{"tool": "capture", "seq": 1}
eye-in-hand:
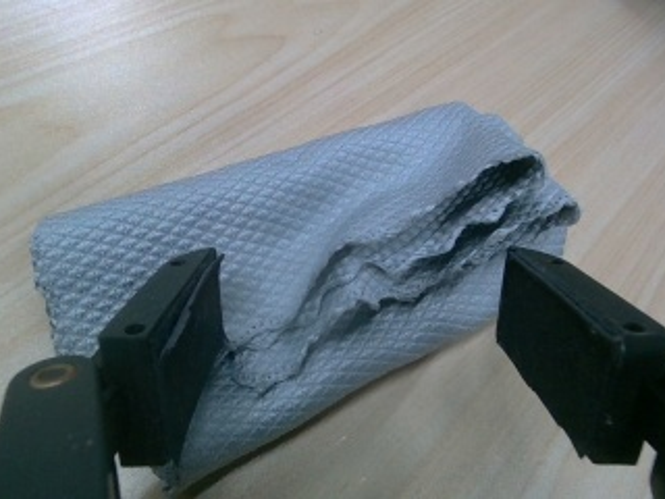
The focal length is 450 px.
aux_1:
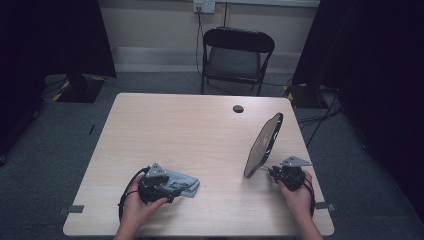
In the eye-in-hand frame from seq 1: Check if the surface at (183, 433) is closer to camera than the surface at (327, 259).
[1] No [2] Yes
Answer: 2
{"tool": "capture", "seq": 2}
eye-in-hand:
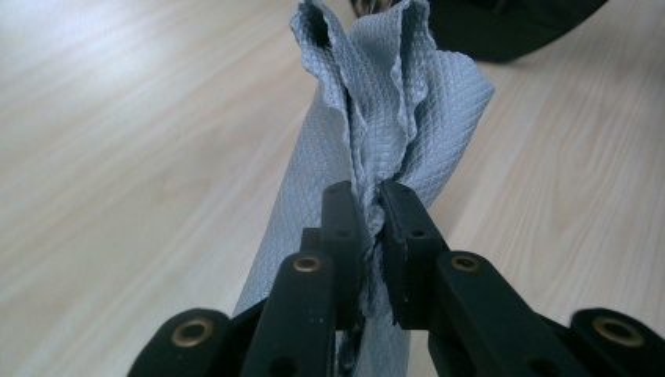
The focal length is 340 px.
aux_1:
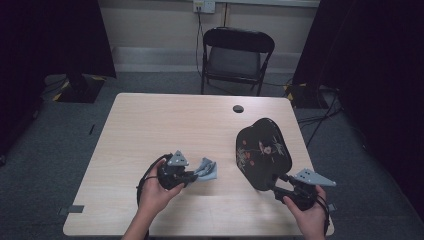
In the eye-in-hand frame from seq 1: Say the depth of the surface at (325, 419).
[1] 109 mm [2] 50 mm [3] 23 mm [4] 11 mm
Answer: 1
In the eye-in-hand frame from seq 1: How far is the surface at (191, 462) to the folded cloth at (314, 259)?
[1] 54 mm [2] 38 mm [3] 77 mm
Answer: 1
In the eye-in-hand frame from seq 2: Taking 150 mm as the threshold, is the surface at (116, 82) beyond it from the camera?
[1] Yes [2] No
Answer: 1
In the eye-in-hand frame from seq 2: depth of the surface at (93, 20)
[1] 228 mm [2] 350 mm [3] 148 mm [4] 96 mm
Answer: 1
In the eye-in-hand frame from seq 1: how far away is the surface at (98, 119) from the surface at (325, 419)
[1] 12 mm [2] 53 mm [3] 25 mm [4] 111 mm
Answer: 4
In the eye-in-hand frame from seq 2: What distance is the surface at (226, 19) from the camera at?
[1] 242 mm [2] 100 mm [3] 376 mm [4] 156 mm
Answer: 1
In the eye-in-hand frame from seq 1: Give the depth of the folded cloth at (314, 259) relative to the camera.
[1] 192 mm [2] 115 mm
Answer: 2
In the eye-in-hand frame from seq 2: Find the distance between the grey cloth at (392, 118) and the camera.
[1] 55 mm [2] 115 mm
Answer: 2
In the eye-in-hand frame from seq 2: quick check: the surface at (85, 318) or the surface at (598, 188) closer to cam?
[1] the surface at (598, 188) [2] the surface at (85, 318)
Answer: 2
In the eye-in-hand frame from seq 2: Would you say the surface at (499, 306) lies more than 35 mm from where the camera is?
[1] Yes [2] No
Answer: 1
